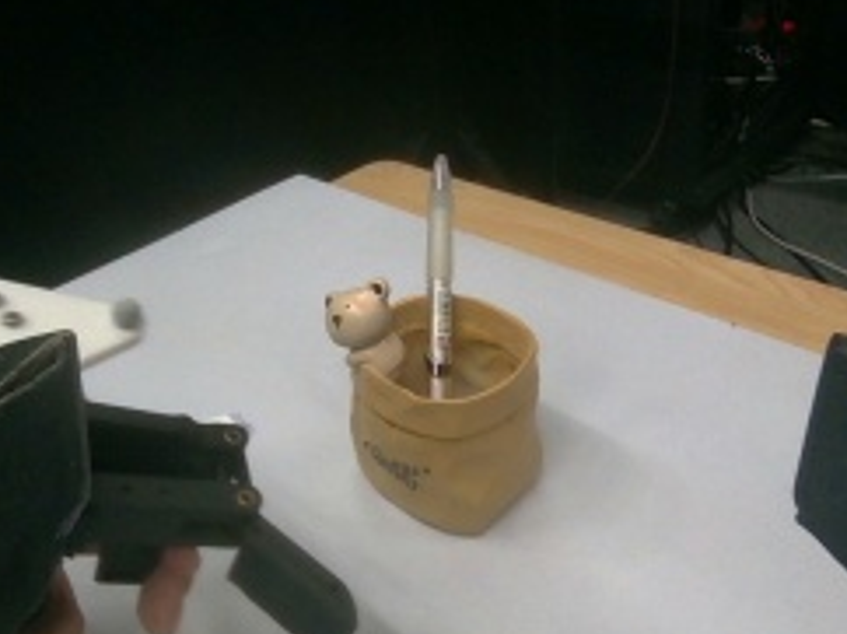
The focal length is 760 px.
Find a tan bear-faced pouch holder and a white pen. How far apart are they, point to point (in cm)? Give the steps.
Tan bear-faced pouch holder: at (442, 450), depth ~ 29.7 cm
White pen: at (439, 229), depth ~ 32.8 cm
Offset across the image ~ 9.0 cm
Depth offset = 32.8 - 29.7 = 3.1 cm
Total distance = sqrt(offset across the image**2 + depth offset**2) = sqrt(9.0**2 + 3.1**2) = 9.5 cm
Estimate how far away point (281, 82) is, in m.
1.245
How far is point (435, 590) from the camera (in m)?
0.304
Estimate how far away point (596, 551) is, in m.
0.308
